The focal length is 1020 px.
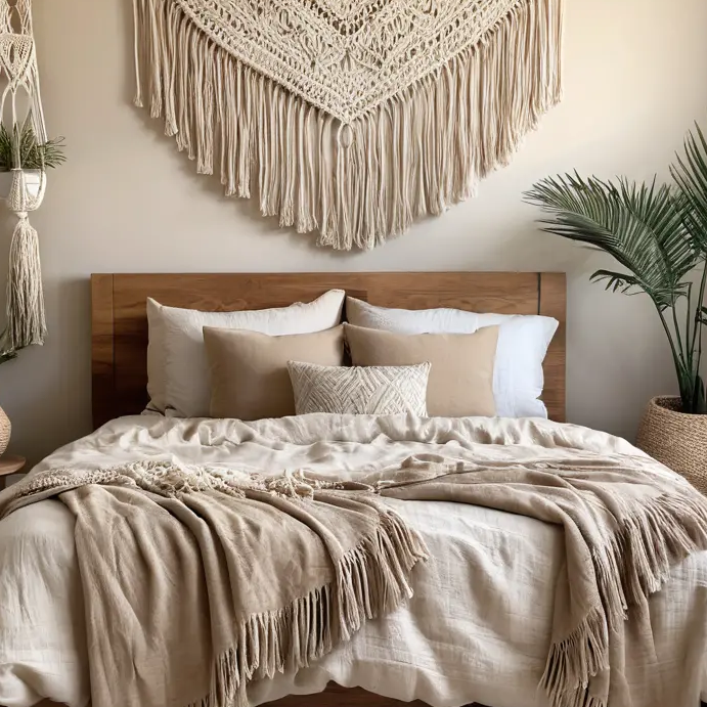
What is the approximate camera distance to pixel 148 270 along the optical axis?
3667 mm

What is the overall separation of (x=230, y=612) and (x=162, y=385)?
1.50 meters

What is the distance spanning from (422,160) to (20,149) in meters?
1.39

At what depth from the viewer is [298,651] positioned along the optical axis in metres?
2.05

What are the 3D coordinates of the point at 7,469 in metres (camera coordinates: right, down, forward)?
(-1.11, 0.37, 3.26)

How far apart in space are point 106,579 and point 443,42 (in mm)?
2334

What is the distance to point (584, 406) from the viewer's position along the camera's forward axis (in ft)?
12.3

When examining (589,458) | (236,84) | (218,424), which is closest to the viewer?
(589,458)

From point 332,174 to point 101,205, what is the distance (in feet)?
2.74

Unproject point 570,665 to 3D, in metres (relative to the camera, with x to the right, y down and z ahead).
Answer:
(0.44, 0.63, 2.10)

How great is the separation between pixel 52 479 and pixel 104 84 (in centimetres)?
179

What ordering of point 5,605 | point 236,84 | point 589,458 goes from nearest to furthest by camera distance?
point 5,605 < point 589,458 < point 236,84

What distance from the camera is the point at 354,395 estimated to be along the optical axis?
3065mm

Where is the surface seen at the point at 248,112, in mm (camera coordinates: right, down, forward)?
(-377, -864, 3597)

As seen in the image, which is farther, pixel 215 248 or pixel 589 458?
pixel 215 248

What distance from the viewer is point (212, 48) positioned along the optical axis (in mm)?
3573

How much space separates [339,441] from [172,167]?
1.35 metres

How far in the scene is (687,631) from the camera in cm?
213

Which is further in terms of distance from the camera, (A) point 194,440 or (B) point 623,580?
(A) point 194,440

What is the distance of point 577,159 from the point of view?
3.66m

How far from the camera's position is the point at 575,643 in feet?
6.85

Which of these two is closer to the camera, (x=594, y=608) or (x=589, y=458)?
(x=594, y=608)

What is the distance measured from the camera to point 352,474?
244 centimetres
